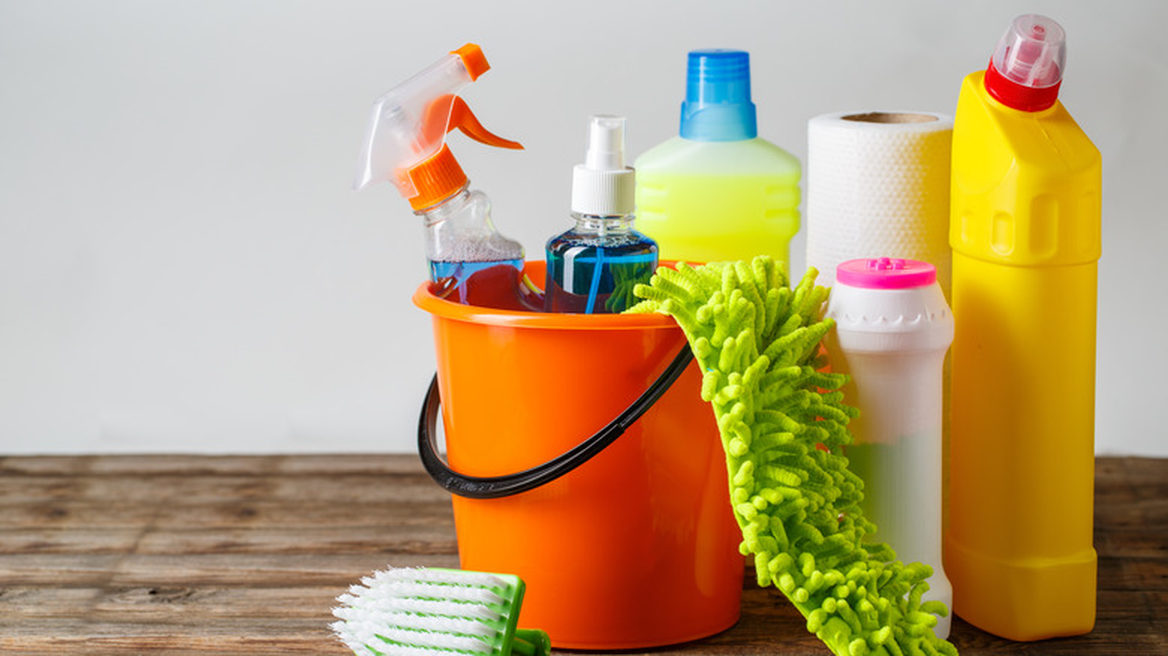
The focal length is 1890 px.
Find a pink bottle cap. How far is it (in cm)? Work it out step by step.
Location: (885, 273)
Opposite edges: (836, 273), (936, 274)
Apparent size = √((936 - 836)² + (274 - 273)²) = 100 px
Real size ≈ 5.1 cm
Depth = focal length × real size / apparent size = 1890 × 5.1 / 100 = 96.4 cm
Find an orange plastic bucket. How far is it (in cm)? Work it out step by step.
Location: (602, 508)
Opposite edges: (426, 283), (689, 640)
Apparent size = √((689 - 426)² + (640 - 283)²) = 443 px
Real size ≈ 23.4 cm
Depth = focal length × real size / apparent size = 1890 × 23.4 / 443 = 99.8 cm
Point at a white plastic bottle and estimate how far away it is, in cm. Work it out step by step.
Location: (896, 402)
Opposite edges: (878, 258), (938, 635)
Apparent size = √((938 - 878)² + (635 - 258)²) = 382 px
Real size ≈ 19.6 cm
Depth = focal length × real size / apparent size = 1890 × 19.6 / 382 = 97.0 cm
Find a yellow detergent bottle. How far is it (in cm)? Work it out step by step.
Location: (1024, 343)
Opposite edges: (1024, 15), (1024, 635)
Apparent size = 635 - 15 = 620 px
Real size ≈ 32.5 cm
Depth = focal length × real size / apparent size = 1890 × 32.5 / 620 = 99.1 cm
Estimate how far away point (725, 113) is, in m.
1.102
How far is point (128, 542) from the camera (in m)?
1.193
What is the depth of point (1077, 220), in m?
0.966
